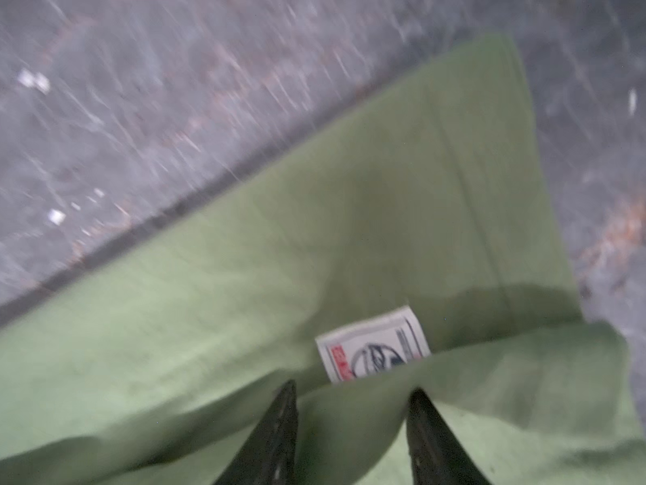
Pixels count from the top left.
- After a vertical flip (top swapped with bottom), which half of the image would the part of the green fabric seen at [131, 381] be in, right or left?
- left
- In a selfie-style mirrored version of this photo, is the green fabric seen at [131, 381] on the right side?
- yes
